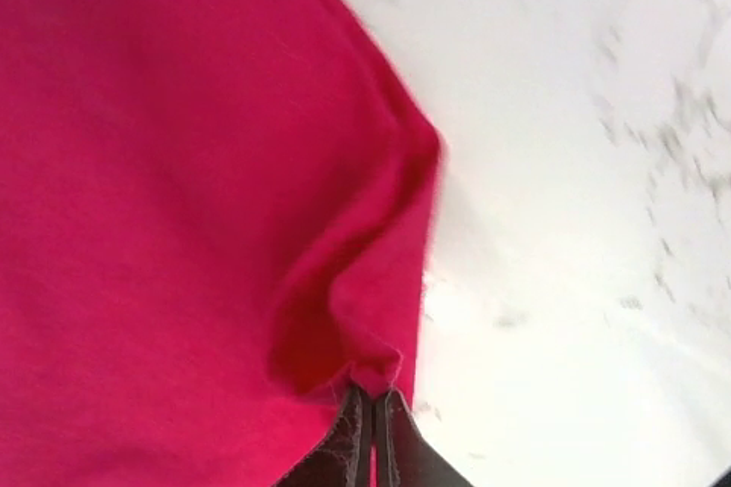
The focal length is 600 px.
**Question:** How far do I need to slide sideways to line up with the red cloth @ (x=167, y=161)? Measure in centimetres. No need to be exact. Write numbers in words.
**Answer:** Five centimetres to the left.

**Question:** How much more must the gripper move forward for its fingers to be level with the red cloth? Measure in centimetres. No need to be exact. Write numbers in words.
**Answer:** Four centimetres.

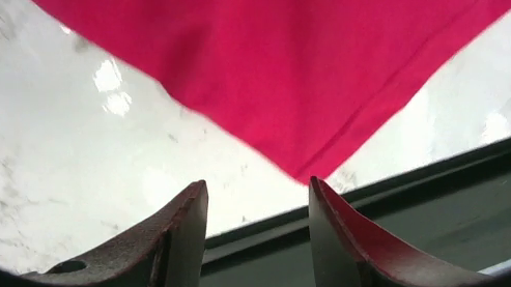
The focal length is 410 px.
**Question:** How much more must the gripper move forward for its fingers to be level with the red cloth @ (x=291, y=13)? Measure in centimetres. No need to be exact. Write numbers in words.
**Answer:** Eight centimetres.

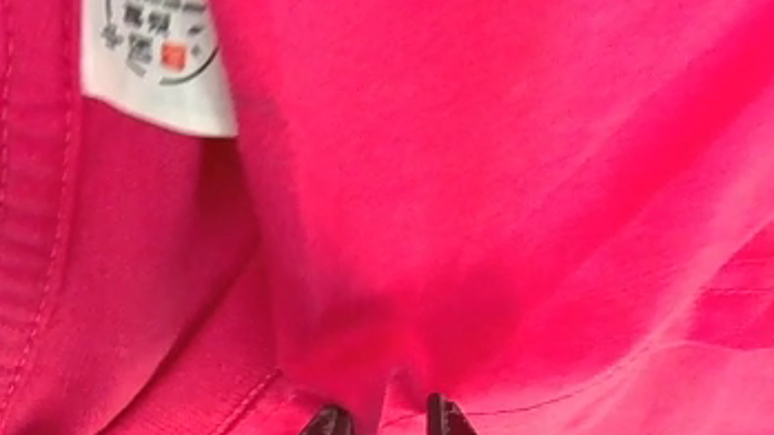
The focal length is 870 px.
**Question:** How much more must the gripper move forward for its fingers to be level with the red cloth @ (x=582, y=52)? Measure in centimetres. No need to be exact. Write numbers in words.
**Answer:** Four centimetres.

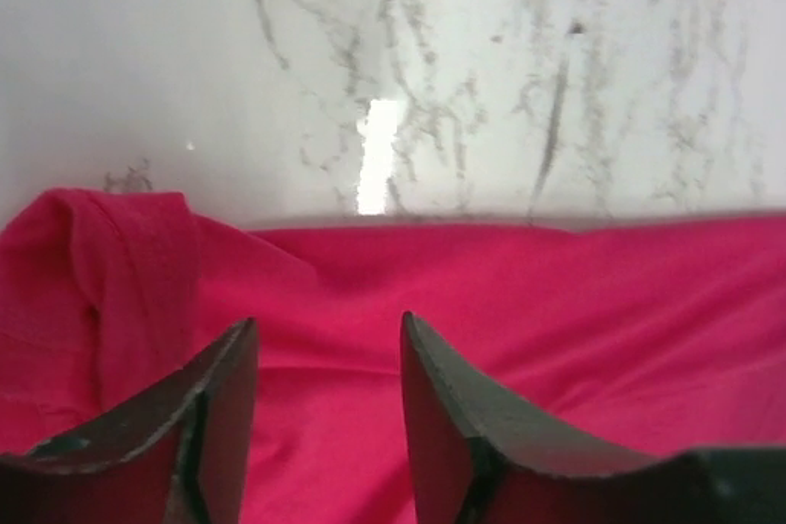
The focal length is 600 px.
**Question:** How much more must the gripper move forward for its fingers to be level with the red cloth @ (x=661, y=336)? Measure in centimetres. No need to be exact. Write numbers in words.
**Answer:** Eight centimetres.

